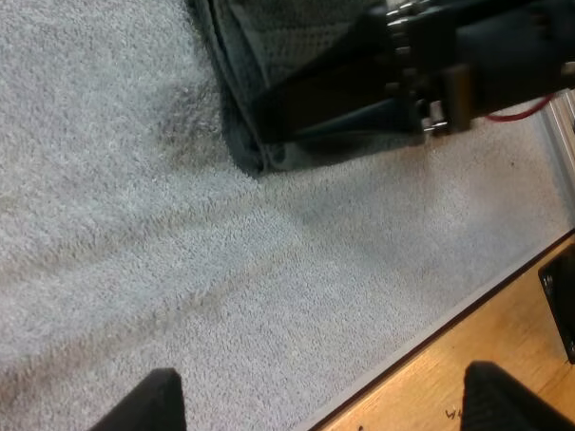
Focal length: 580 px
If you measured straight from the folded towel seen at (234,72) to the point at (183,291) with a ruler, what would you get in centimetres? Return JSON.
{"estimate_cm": 12.9}
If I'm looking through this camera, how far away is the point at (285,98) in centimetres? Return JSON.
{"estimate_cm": 28.7}
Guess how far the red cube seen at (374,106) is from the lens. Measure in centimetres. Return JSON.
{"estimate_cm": null}
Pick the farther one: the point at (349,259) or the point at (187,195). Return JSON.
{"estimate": "point at (349,259)"}
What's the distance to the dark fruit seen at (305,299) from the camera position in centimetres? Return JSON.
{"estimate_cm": null}
